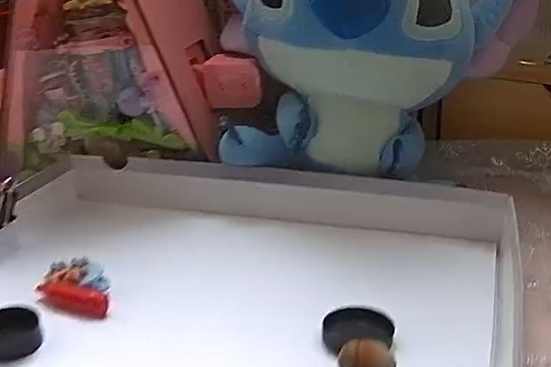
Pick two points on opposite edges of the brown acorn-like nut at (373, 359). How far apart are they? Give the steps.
Real span ~ 2.3 cm
Opposite edges: (340, 351), (394, 364)
Apparent span = sqrt((394 - 340)**2 + (364 - 351)**2) = 56 px
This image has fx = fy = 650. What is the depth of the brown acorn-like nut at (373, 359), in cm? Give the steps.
Depth = focal length * real span / apparent span = 650 * 2.3 / 56 = 26.7 cm
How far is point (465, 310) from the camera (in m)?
0.31
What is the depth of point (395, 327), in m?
0.29
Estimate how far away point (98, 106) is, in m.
0.45
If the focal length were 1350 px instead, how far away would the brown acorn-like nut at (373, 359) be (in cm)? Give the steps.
Depth = focal length * real span / apparent span = 1350 * 2.3 / 56 = 55.4 cm
